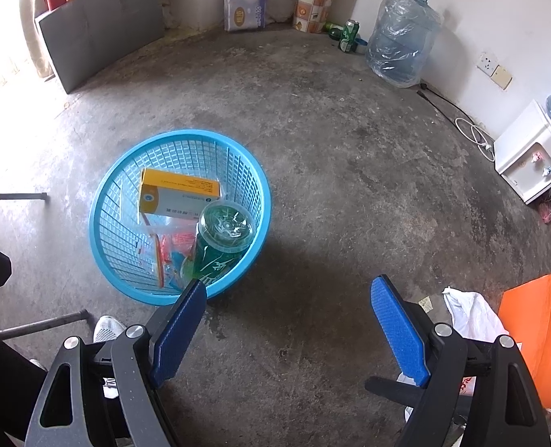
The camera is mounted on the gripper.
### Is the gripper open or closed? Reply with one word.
Open

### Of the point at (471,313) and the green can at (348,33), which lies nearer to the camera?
The point at (471,313) is closest.

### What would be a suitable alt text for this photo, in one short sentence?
A gripper's two blue-padded fingers above a concrete floor with a blue basket of discarded items.

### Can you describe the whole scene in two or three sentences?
A round blue plastic basket holding a yellow and white box, a green container and some clear plastic sits on a bare grey floor. A large clear water jug, a green can and a wall outlet with a cable are in the background. Two black gripper fingers with blue pads reach in from the bottom, with a white cloth and something orange near the right edge.

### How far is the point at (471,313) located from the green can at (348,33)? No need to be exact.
Roughly 1.12 m.

